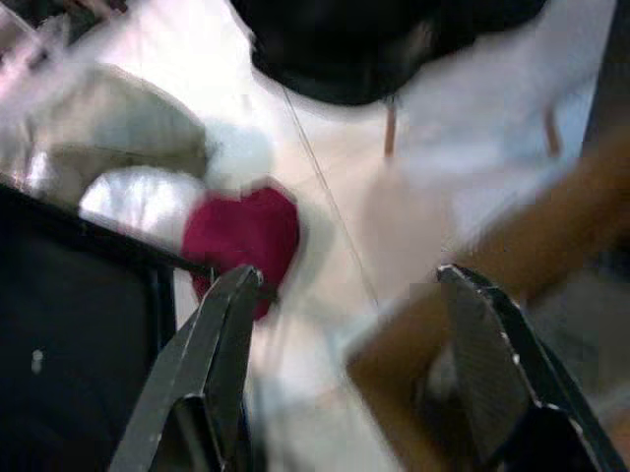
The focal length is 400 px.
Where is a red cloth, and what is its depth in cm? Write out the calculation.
Pixel: (252, 230)
Endpoints: (191, 215), (297, 244)
Size in pixels = √((297 - 191)² + (244 - 215)²) = 110 px
Real size ≈ 25.4 cm
Distance = focal length × real size / size in pixels = 400 × 25.4 / 110 = 92.4 cm
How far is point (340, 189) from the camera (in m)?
1.002
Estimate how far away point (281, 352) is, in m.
0.877
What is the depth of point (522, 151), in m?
0.856
